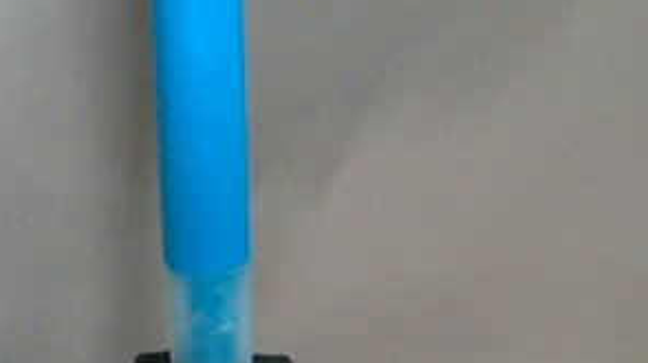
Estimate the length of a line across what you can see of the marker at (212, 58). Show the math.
Actual size ≈ 1.3 cm
Edge pixels: (154, 60), (245, 57)
Apparent size = sqrt((245 - 154)^2 + (60 - 57)^2) = 91 px
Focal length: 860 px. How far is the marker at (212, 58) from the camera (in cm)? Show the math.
Distance from the camera = focal length * actual size / apparent size = 860 * 1.3 / 91 = 12.3 cm
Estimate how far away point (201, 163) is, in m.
0.126
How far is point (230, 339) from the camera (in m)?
0.140
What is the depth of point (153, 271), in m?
0.222
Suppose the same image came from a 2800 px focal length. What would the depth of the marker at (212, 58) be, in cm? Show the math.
Distance from the camera = focal length * actual size / apparent size = 2800 * 1.3 / 91 = 40.0 cm
